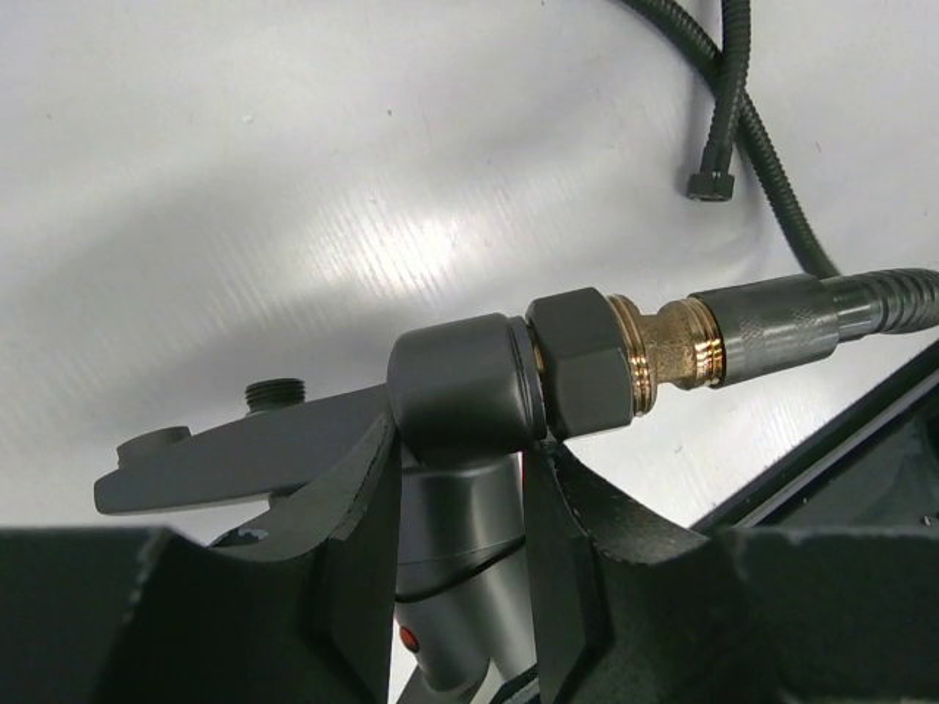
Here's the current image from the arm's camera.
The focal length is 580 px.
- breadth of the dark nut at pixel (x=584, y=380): 1.7cm
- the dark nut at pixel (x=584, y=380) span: 3.1cm
